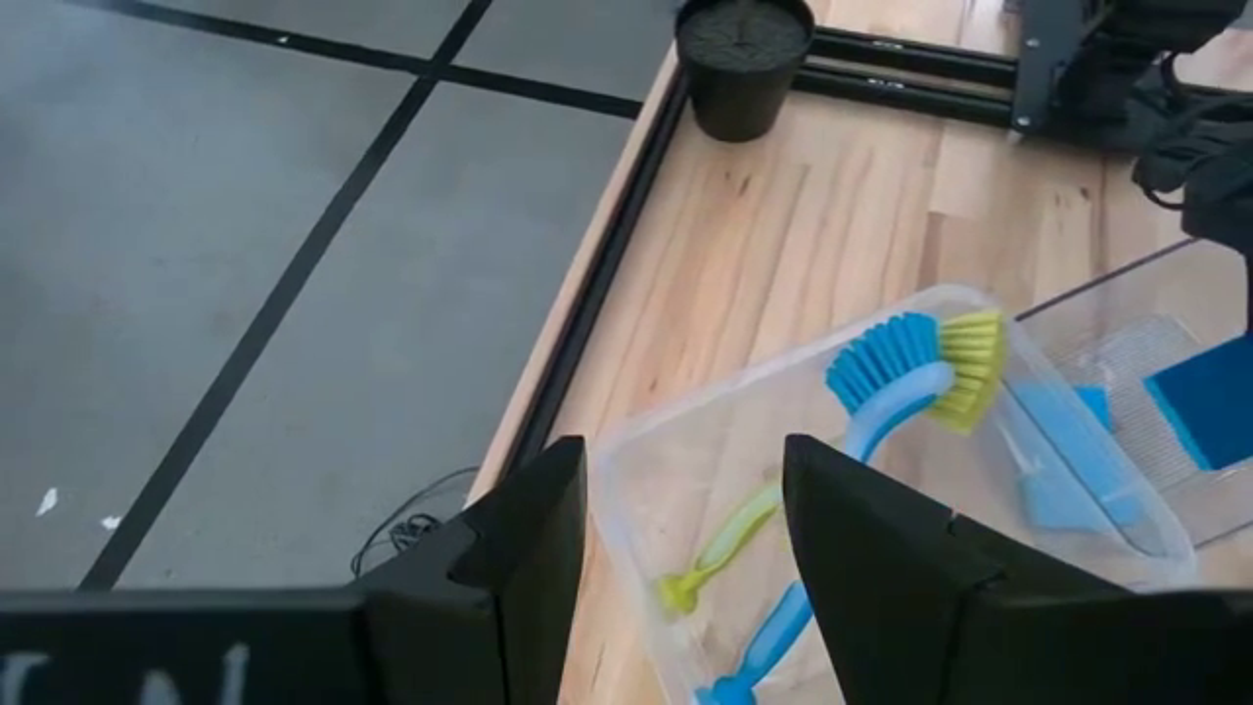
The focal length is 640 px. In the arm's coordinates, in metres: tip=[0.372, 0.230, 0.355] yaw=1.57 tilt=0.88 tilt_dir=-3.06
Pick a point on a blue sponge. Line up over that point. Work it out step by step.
Blue sponge: at (1203, 388)
Going straight down, the gripper lands at: (708, 656)
Offset right in the picture ≈ 0.295 m
Offset up in the picture ≈ 0.127 m
Picture right, in the arm's axes = (cos(yaw), sin(yaw)) = (cos(1.57), sin(1.57)) = (0.001, 1.000)
Picture up, in the arm's axes = (-sin(yaw), cos(yaw)) = (-1.000, 0.001)
Move = offset right · picture right + offset up · picture up = 0.295 · (0.001, 1.000) + 0.127 · (-1.000, 0.001) = (-0.127, 0.295) m
New position = tip + move = (0.372, 0.230) + (-0.127, 0.295) = (0.245, 0.525) m
Distance to move = √((-0.127)² + 0.295²) = 0.321 m
Lined up before the move (within 0.02 m)? 0.321 ≥ 0.02, so no
